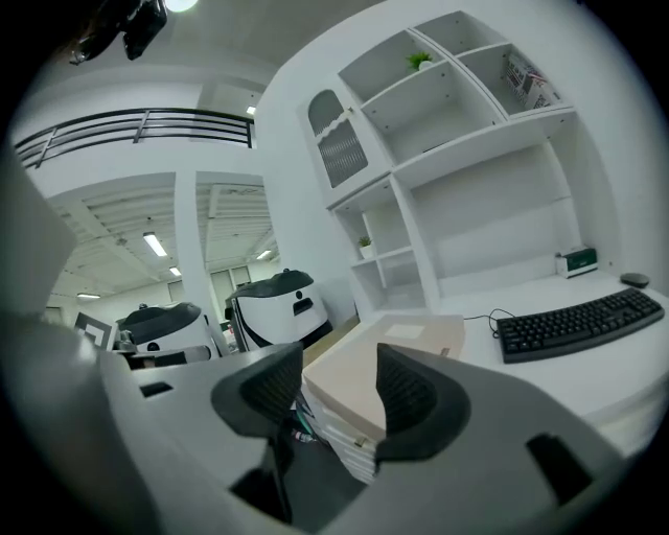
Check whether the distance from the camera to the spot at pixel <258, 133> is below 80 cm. No.
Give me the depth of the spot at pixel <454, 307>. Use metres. 0.494
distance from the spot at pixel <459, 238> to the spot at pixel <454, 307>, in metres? 0.313
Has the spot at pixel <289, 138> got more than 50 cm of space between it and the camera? Yes.
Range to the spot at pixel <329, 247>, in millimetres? 1142
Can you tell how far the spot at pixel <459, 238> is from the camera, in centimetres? 59.4
